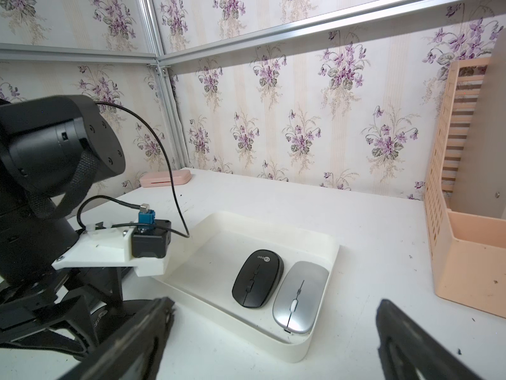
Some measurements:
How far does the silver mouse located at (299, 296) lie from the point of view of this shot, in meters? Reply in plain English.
The silver mouse located at (299, 296) has a depth from the camera of 0.29 m.
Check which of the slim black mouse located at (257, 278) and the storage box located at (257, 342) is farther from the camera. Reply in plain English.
Of the two, the slim black mouse located at (257, 278) and the storage box located at (257, 342), the farther is the slim black mouse.
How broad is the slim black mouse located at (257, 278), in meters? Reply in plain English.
The slim black mouse located at (257, 278) measures 0.06 m across.
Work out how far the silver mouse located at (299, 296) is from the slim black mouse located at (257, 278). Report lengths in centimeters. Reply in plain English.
distance from the silver mouse located at (299, 296) to the slim black mouse located at (257, 278) is roughly 6 cm
